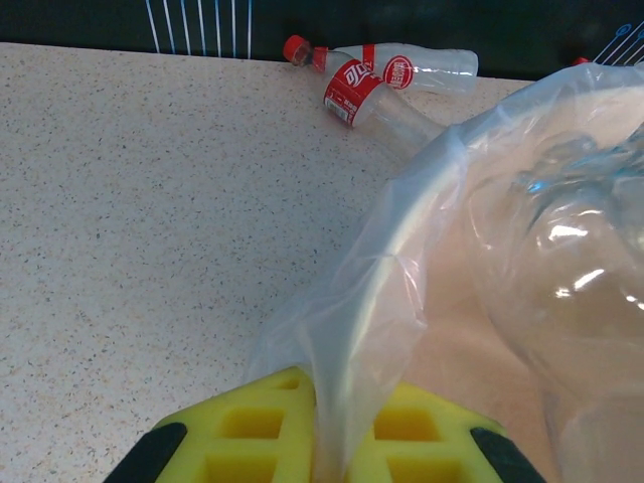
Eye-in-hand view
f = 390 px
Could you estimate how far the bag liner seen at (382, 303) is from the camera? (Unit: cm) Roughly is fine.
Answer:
Roughly 8 cm.
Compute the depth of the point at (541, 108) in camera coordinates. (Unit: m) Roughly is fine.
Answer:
Roughly 0.11 m.
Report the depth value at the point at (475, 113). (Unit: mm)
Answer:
Roughly 534 mm.
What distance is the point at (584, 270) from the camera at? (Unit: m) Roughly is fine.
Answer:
Roughly 0.20 m.
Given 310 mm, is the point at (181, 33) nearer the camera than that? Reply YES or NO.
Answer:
NO.
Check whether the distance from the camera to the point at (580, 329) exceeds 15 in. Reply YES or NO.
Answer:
NO.
